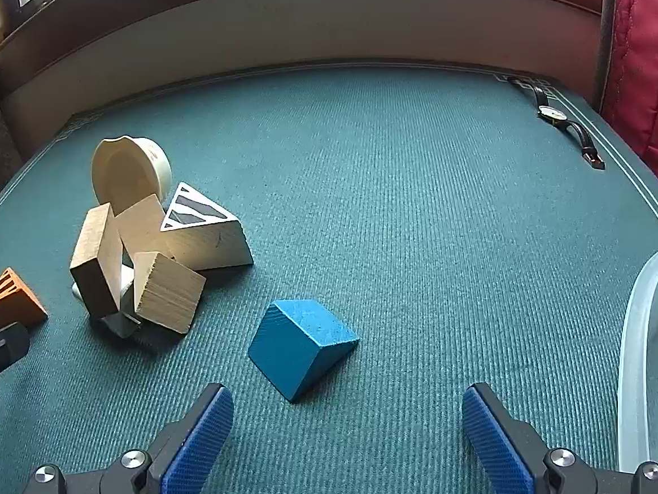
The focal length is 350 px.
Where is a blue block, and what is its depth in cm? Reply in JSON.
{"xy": [299, 339], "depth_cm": 12.4}
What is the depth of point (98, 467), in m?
0.107
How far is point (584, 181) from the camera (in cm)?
20.8
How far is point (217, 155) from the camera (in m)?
0.243
